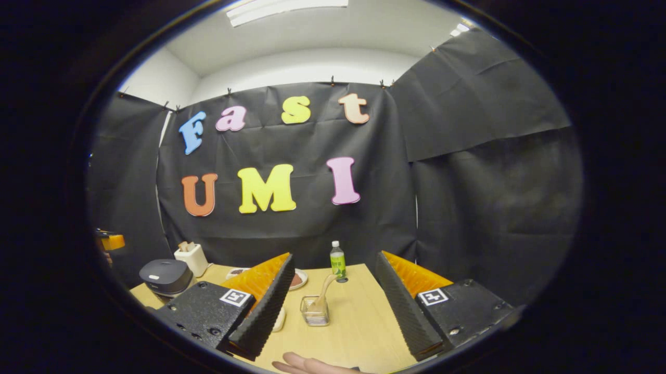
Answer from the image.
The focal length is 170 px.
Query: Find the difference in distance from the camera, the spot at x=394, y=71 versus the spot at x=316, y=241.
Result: 8.7 in.
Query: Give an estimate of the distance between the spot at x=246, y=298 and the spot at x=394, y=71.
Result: 76.0 in.
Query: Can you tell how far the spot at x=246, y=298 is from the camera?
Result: 2.4 in.
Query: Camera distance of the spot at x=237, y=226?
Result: 34.9 in.
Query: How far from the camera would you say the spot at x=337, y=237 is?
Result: 38.1 in.
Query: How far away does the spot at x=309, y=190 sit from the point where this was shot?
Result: 38.7 in.
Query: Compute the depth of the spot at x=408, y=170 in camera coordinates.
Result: 39.9 in.
